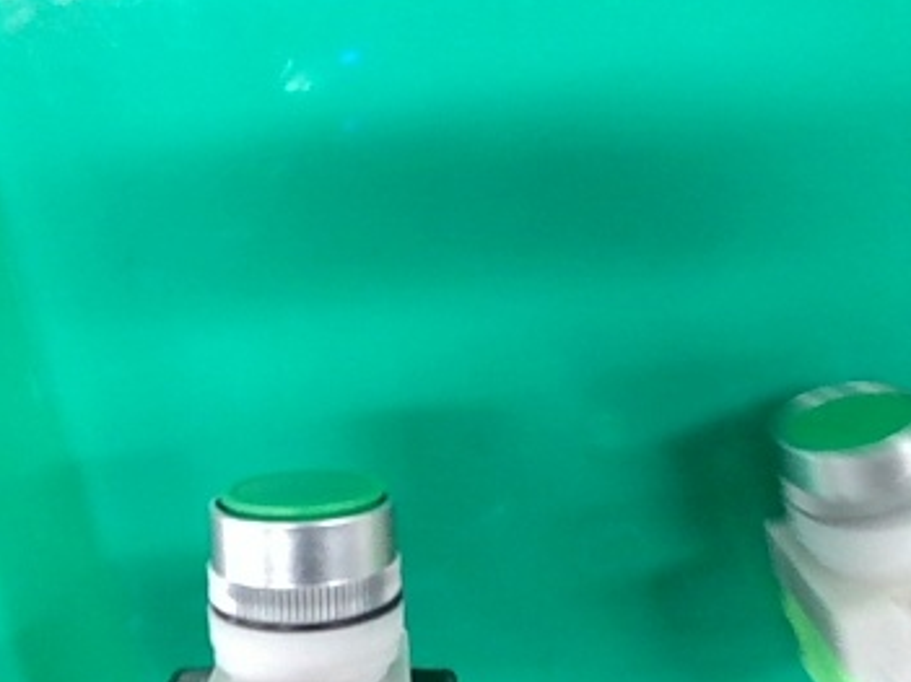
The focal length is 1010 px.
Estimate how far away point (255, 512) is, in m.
0.141
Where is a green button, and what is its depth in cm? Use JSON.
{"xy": [281, 496], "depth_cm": 14.6}
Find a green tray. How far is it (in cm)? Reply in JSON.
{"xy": [460, 128], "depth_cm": 18.7}
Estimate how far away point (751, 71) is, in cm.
18.3
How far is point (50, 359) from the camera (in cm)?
20.2
